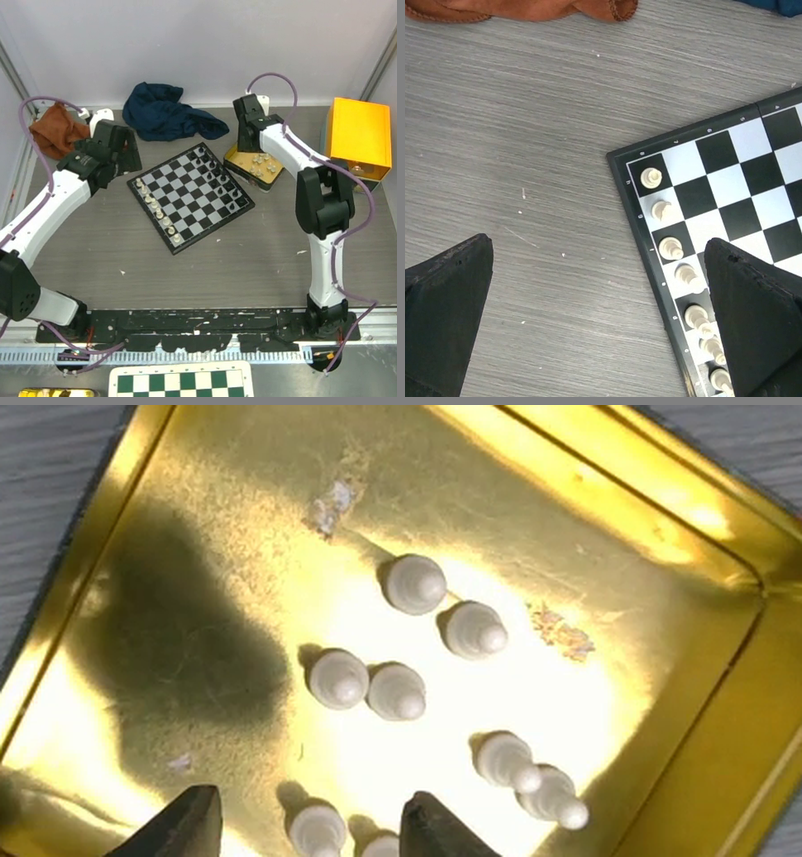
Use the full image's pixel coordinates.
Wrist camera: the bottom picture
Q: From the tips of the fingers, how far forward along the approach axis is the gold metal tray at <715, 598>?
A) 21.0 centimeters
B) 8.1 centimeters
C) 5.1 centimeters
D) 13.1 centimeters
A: B)
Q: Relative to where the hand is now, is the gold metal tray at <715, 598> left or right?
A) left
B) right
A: B)
